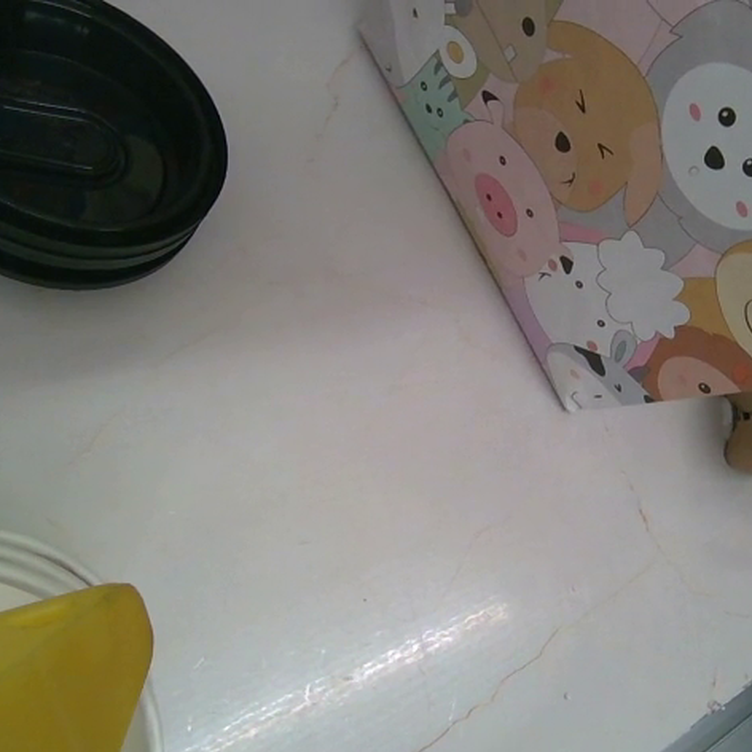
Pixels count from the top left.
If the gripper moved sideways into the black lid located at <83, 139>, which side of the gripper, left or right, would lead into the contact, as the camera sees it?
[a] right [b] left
b
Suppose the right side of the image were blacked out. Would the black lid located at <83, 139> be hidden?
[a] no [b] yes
a
